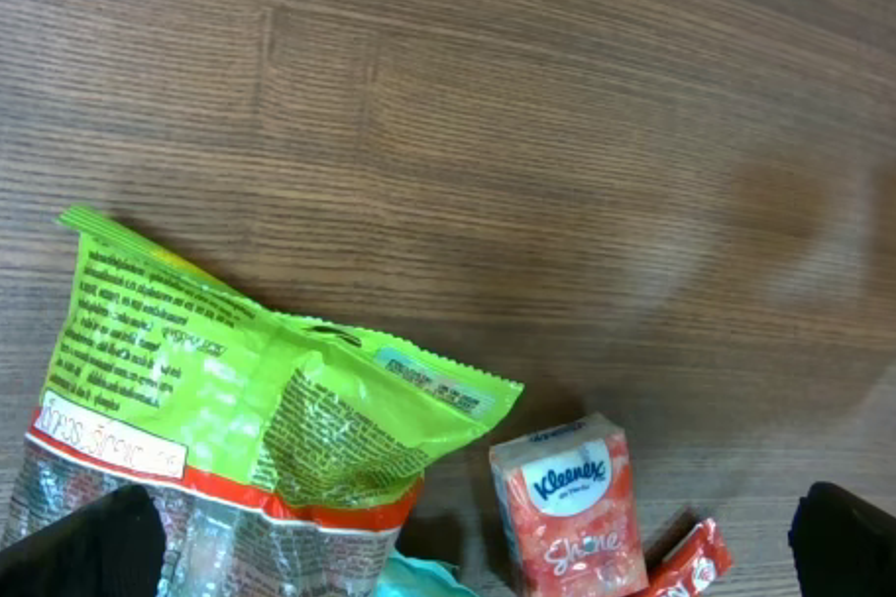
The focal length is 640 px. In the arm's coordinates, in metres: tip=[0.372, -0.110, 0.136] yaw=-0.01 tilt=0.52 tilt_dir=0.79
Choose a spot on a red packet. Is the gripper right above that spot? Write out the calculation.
Red packet: at (560, 468)
Going straight down, the gripper lands at: (347, 372)
Gap right in the picture ≈ 0.082 m
Gap up in the picture ≈ -0.046 m
Picture right, in the arm's axes = (cos(yaw), sin(yaw)) = (cos(-0.01), sin(-0.01)) = (1.000, -0.010)
Picture up, in the arm's axes = (-sin(yaw), cos(yaw)) = (0.010, 1.000)
Move = gap right × picture right + gap up × picture up = 0.082 × (1.000, -0.010) + (-0.046) × (0.010, 1.000) = (0.082, -0.047) m
New position = tip + move = (0.372, -0.110) + (0.082, -0.047) = (0.454, -0.157) m
Length of the move = √(0.082² + (-0.047)²) = 0.095 m
Lined up (within 0.02 m)? 0.095 ≥ 0.02, so no
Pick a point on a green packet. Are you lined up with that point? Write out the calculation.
Green packet: at (280, 417)
Going straight down, the gripper lands at: (347, 372)
Gap right in the picture ≈ -0.020 m
Gap up in the picture ≈ -0.011 m
Picture right, in the arm's axes = (cos(yaw), sin(yaw)) = (cos(-0.01), sin(-0.01)) = (1.000, -0.010)
Picture up, in the arm's axes = (-sin(yaw), cos(yaw)) = (0.010, 1.000)
Move = gap right × picture right + gap up × picture up = -0.020 × (1.000, -0.010) + (-0.011) × (0.010, 1.000) = (-0.020, -0.011) m
New position = tip + move = (0.372, -0.110) + (-0.020, -0.011) = (0.352, -0.121) m
Length of the move = √((-0.020)² + (-0.011)²) = 0.023 m
Lined up (within 0.02 m)? 0.023 ≥ 0.02, so no
